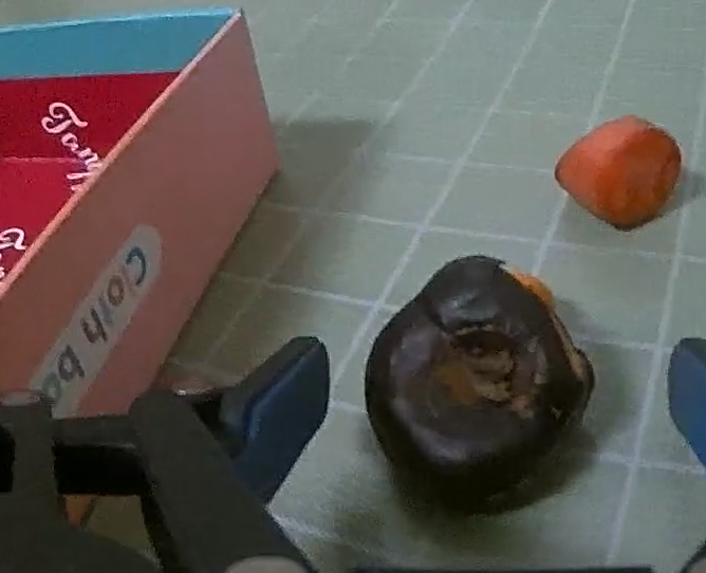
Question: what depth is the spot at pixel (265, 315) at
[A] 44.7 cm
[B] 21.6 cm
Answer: B

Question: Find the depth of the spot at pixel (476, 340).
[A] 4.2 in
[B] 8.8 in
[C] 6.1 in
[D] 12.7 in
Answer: C

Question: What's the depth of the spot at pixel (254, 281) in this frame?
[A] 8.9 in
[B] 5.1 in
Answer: A

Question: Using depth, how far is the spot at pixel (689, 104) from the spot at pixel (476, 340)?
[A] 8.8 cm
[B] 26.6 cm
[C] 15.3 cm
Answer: C

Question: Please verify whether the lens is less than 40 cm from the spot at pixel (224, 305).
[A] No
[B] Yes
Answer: B

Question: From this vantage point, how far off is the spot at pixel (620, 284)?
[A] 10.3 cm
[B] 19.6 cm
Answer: B

